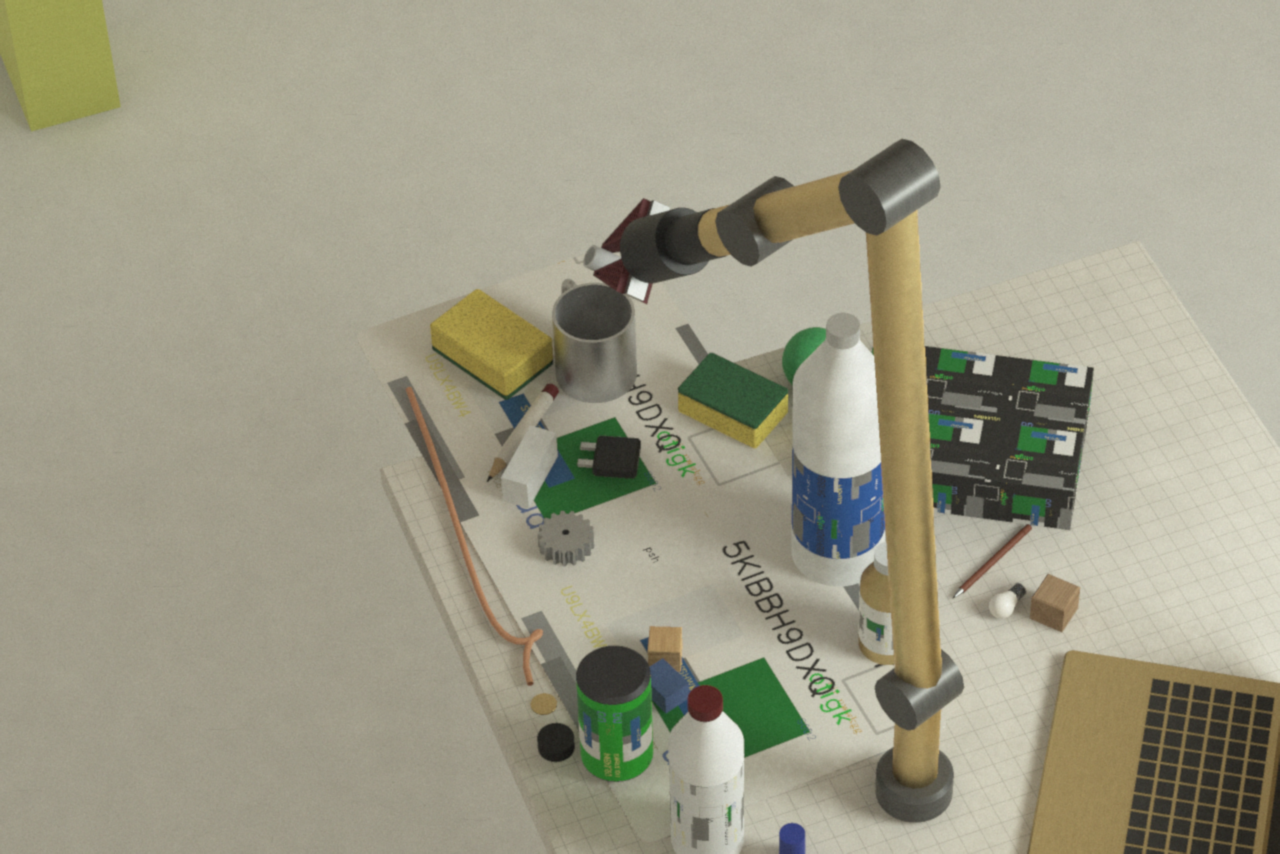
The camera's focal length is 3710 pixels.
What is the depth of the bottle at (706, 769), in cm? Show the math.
Real size ≈ 6.4 cm
Endpoints: (669, 769), (743, 769)
Size in pixels = 743 − 669 = 74 px
Depth = focal length × real size / size in pixels = 3710 × 6.4 / 74 = 320.9 cm
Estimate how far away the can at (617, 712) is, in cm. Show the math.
Real size ≈ 6.5 cm
Endpoints: (578, 715), (651, 711)
Size in pixels = √((651 − 578)² + (715 − 711)²) = 73 px
Depth = focal length × real size / size in pixels = 3710 × 6.5 / 73 = 330.3 cm
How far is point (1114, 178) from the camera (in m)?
4.990
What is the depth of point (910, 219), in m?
2.824
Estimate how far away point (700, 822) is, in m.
3.224
